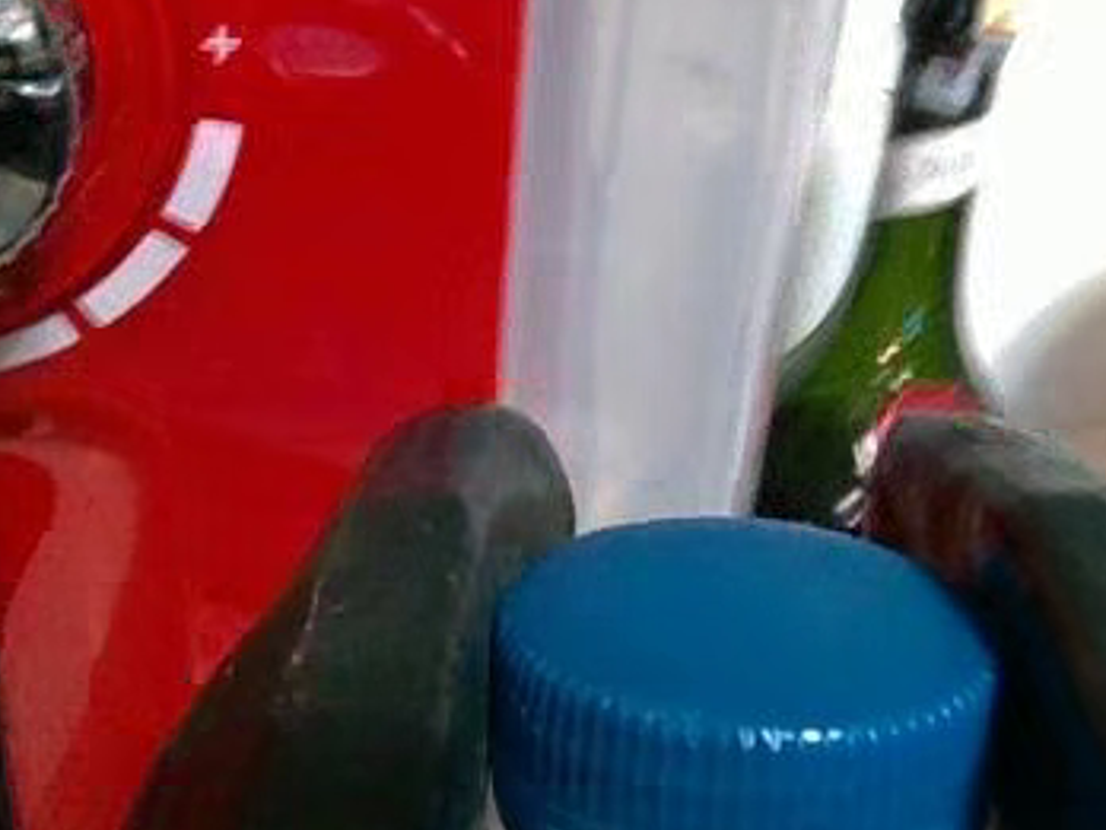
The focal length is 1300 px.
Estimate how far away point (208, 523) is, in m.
0.18
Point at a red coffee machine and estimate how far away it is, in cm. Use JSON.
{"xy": [163, 33], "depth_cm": 14.9}
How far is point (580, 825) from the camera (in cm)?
6.9
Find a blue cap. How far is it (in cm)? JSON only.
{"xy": [742, 707], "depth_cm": 6.7}
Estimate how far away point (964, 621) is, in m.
0.08
